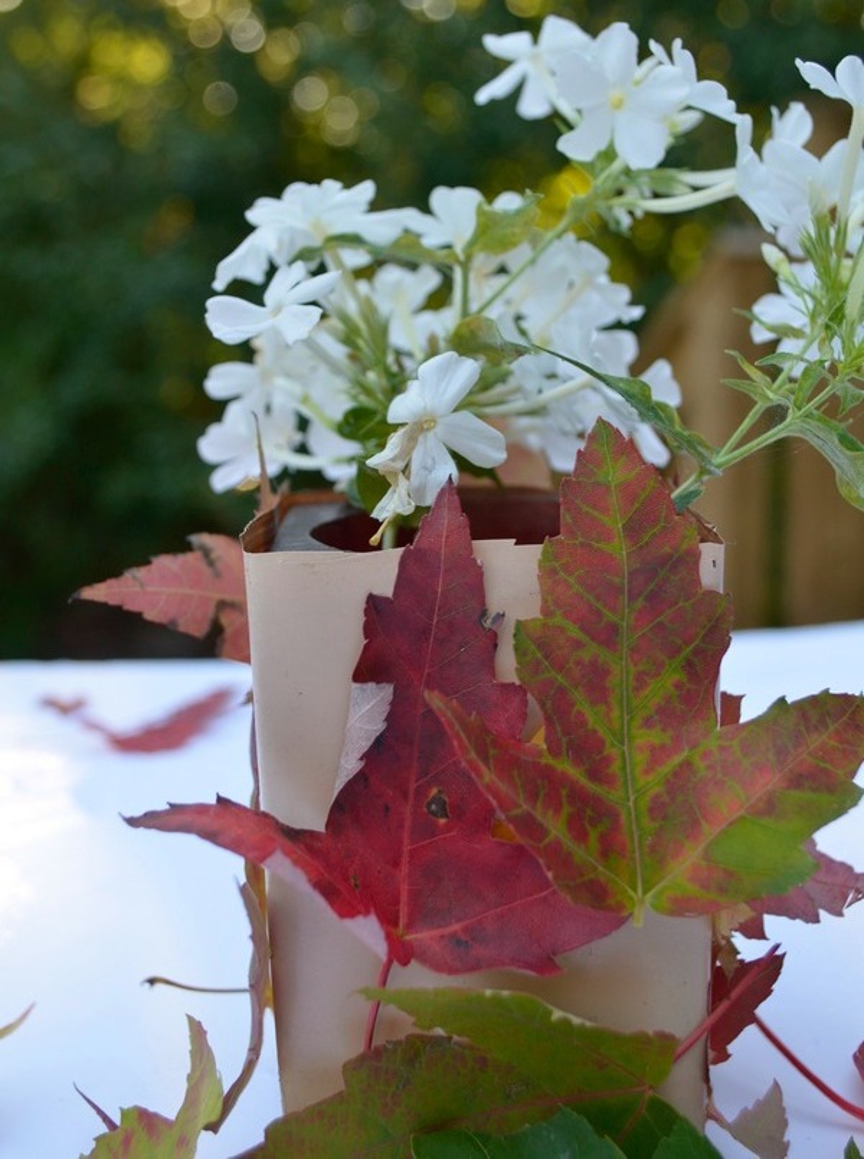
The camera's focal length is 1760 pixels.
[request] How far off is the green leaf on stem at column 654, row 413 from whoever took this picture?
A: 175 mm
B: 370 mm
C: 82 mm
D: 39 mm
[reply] B
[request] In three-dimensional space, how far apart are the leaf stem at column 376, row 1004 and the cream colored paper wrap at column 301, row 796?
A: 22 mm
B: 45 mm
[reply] B
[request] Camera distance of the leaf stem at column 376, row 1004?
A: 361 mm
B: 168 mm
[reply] A
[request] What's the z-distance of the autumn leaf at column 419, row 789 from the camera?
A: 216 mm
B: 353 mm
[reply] B
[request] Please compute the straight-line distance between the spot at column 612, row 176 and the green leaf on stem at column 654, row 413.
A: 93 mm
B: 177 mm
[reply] A
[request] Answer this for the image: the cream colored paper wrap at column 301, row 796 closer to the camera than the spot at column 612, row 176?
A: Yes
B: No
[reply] A
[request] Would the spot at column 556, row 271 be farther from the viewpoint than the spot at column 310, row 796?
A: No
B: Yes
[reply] B
